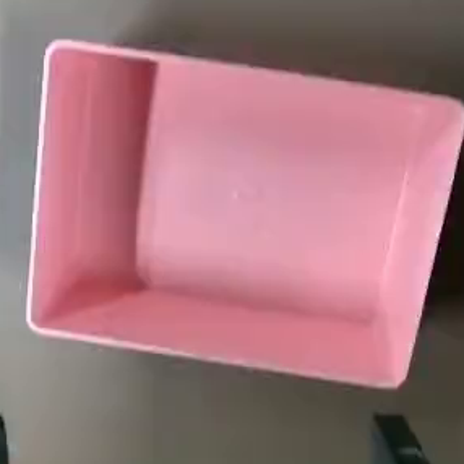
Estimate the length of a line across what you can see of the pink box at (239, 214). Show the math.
True size ~ 32.1 cm
Endpoints: (36, 183), (435, 245)
Size in pixels = sqrt((435 - 36)**2 + (245 - 183)**2) = 404 px
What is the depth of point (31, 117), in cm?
58.7
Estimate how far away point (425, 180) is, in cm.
53.3
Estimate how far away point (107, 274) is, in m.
0.612
